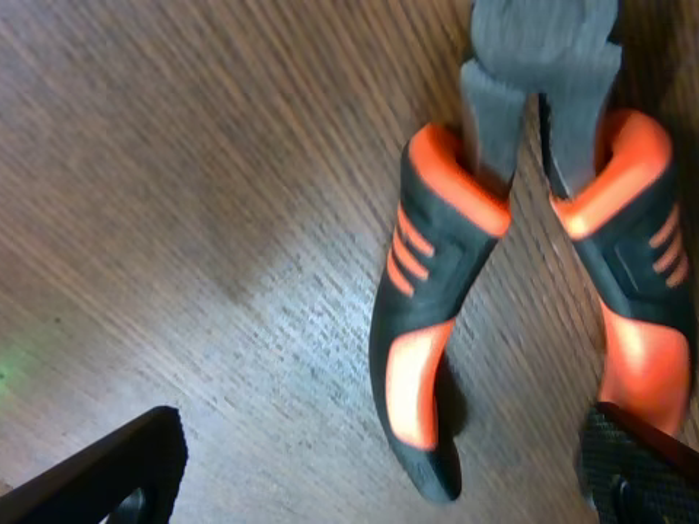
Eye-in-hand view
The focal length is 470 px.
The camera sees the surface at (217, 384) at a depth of 128 millimeters.
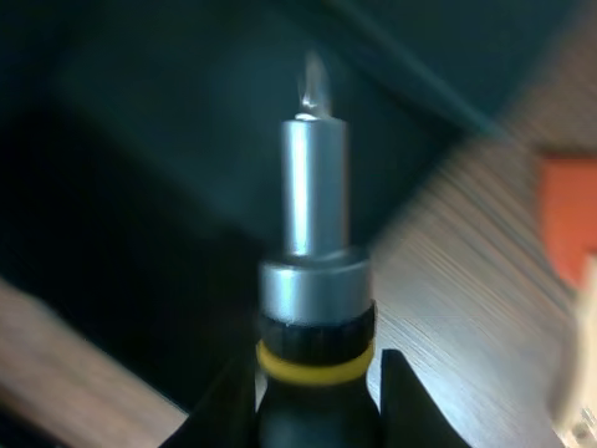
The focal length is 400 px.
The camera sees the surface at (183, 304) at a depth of 270 millimeters.
